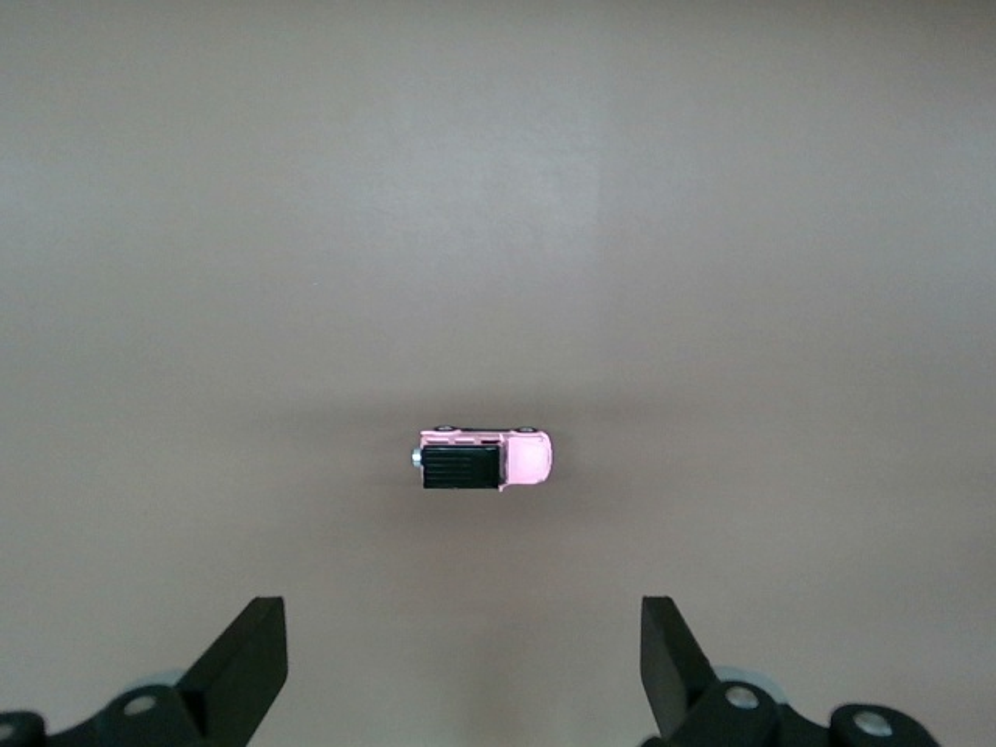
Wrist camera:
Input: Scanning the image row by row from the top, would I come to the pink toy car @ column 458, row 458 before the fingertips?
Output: yes
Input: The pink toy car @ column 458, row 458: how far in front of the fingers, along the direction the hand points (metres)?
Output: 0.39 metres
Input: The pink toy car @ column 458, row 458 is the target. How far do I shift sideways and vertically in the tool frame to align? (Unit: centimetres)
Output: left by 3 centimetres, then down by 4 centimetres
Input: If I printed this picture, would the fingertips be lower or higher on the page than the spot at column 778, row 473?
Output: lower
